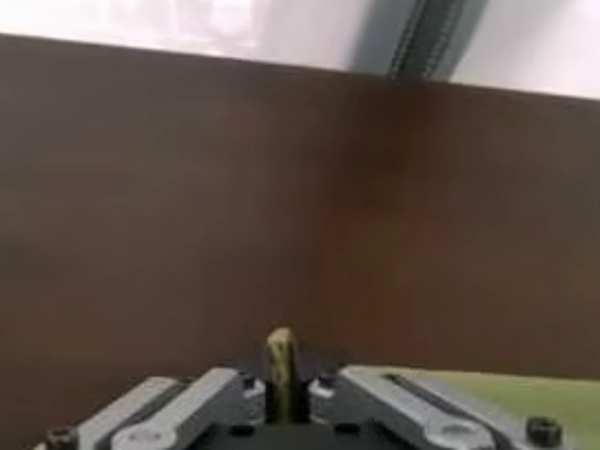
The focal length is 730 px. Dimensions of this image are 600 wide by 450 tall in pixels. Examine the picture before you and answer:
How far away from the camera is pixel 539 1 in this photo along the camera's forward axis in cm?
61.7

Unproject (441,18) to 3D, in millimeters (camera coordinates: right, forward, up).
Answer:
(113, 587, 166)

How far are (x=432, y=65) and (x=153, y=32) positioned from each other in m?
0.236

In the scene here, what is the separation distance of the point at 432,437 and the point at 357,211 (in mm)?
165

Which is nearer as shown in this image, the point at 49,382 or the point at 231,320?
the point at 49,382

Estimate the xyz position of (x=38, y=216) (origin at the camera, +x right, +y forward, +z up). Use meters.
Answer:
(-0.101, 0.274, 0.003)

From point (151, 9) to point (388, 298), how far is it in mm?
348

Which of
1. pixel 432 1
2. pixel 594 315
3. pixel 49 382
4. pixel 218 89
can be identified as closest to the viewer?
pixel 49 382

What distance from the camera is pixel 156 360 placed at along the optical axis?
0.245 metres

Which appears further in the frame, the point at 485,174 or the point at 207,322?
the point at 485,174

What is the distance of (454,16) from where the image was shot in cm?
59.0

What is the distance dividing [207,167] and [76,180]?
5.6 cm

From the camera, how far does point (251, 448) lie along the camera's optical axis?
0.545 ft

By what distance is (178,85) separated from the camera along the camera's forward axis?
348 mm

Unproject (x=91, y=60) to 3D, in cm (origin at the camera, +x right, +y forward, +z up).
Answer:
(-10.2, 34.7, 8.0)

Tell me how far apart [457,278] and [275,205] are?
3.17 inches

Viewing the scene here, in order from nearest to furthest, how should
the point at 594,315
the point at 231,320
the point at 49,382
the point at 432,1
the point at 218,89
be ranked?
the point at 49,382 < the point at 231,320 < the point at 594,315 < the point at 218,89 < the point at 432,1

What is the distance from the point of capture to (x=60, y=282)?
0.842ft

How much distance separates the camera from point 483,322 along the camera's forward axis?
11.49 inches

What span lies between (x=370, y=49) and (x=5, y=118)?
0.369 meters

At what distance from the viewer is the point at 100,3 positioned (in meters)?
0.527

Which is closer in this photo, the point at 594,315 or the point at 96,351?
the point at 96,351

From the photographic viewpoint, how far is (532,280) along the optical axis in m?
0.314
